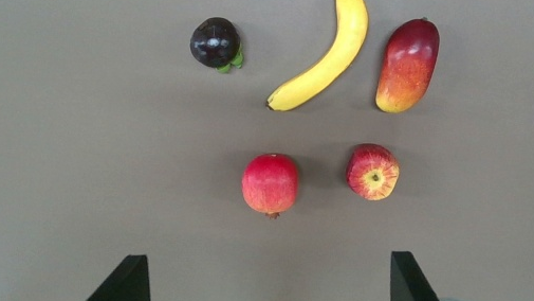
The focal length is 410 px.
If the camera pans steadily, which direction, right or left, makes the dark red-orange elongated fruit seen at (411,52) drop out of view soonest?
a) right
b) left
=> b
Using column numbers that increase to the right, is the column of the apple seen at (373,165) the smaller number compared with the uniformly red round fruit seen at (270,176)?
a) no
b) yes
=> a
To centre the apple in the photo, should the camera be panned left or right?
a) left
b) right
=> b
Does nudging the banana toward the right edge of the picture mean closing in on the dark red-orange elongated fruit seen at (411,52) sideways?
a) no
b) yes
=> b
